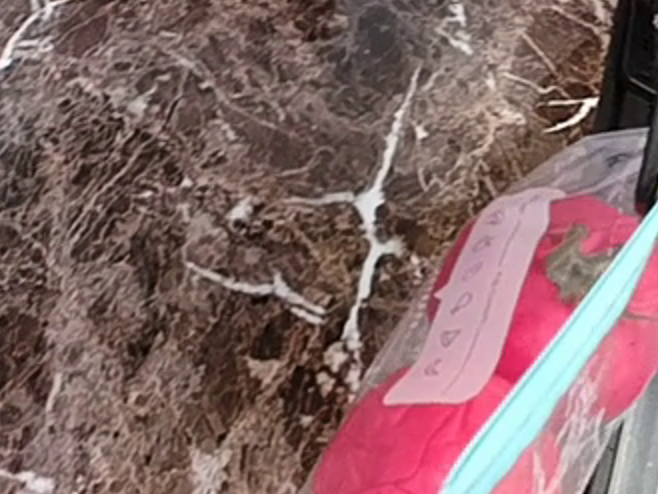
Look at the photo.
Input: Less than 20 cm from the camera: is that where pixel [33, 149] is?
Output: no
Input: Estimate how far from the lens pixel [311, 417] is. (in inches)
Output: 12.1
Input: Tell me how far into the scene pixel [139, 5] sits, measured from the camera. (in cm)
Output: 37.5
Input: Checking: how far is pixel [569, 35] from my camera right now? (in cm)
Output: 44.2
